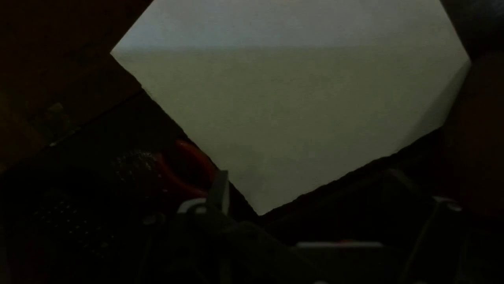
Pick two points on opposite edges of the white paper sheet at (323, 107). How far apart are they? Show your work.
Real size ≈ 30.9 cm
Edges: (162, 107), (449, 107)
Apparent size = 449 − 162 = 287 px
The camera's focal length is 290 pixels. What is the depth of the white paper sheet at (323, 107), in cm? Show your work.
Distance = focal length × real size ÷ apparent size = 290 × 30.9 ÷ 287 = 31.2 cm
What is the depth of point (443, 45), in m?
0.285
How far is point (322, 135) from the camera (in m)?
0.324
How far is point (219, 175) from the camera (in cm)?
14.8
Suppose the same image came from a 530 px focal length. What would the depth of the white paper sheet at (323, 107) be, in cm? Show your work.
Distance = focal length × real size ÷ apparent size = 530 × 30.9 ÷ 287 = 57.1 cm
